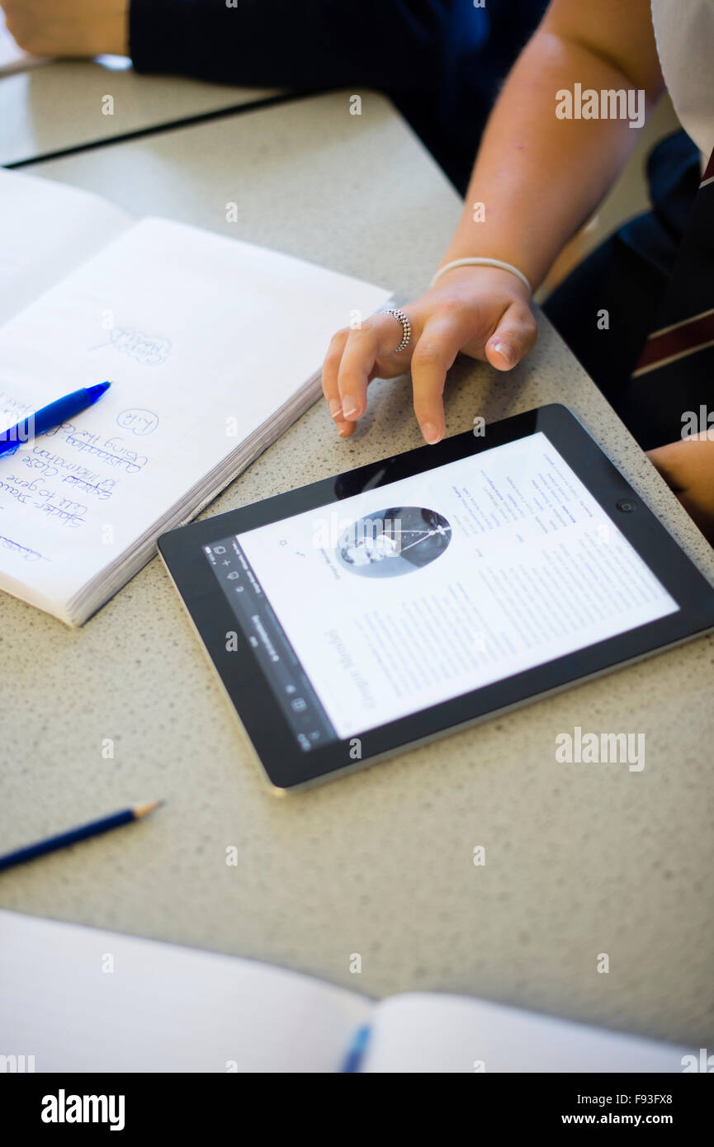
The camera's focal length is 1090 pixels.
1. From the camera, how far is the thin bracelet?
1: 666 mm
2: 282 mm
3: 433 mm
1
